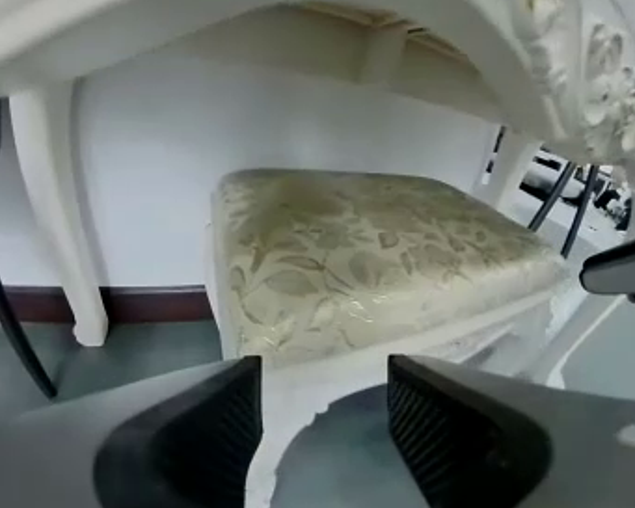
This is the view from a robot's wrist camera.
sensor-to-surface at x=449, y=160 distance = 60 cm
camera-to-surface at x=220, y=133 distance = 41 cm
the surface at x=552, y=187 z-depth = 65 cm
the surface at x=470, y=121 → the surface at x=153, y=162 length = 65 cm
depth order the surface at x=153, y=162 vs the surface at x=470, y=121 - farther = the surface at x=470, y=121
